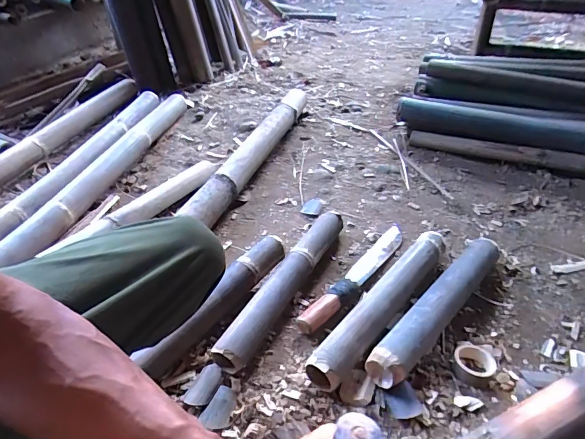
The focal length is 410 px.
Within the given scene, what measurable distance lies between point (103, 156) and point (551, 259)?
3.413ft

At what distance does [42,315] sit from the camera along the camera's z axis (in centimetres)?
29.7

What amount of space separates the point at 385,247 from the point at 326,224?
0.129 meters

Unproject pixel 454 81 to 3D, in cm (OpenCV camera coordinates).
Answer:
(47.4, -40.3, 118.9)

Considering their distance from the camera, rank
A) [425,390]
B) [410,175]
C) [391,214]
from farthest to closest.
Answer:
[410,175], [391,214], [425,390]

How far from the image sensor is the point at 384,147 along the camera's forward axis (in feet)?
3.875

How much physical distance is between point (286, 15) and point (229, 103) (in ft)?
4.213

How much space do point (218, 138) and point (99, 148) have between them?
34.0 centimetres

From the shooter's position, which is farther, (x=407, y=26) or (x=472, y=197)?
(x=407, y=26)

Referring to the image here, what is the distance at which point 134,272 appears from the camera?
43.6 centimetres

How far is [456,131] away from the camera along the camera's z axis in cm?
113.9

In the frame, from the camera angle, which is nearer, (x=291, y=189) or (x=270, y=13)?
(x=291, y=189)

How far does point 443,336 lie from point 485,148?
2.099 feet

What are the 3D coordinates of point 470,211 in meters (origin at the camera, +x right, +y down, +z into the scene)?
(0.414, -0.020, 0.941)

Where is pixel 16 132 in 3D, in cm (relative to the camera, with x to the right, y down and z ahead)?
(-82.8, -26.1, 121.7)

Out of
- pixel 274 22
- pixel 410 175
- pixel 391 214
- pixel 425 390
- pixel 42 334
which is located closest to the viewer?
pixel 42 334

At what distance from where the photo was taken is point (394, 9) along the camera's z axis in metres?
2.523

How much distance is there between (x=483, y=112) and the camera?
113.4 cm

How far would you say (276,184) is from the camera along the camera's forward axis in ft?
3.407

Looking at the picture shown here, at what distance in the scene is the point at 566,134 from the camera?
1.026 metres

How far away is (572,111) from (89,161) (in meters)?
1.263

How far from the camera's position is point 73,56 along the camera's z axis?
5.599 feet

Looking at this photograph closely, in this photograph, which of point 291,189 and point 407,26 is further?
point 407,26
